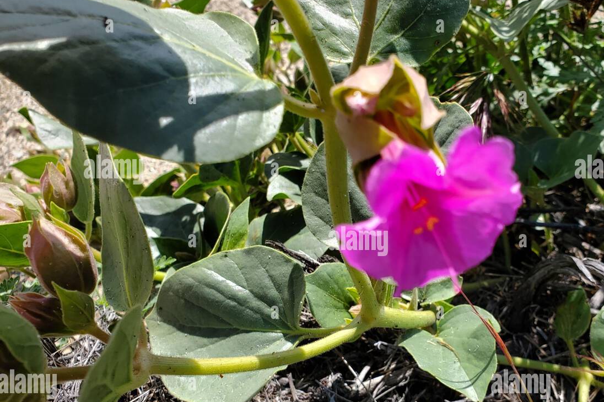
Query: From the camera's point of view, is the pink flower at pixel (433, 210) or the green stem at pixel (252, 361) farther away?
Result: The green stem, by depth.
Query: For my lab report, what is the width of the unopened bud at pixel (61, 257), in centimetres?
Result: Maybe 2.0cm.
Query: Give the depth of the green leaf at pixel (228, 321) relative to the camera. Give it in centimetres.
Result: Close to 27.3cm.
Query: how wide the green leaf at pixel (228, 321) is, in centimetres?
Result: Looks like 5.1cm.
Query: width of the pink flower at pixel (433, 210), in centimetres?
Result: Roughly 4.6cm.
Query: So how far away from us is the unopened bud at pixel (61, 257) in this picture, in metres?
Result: It's 0.241m away.
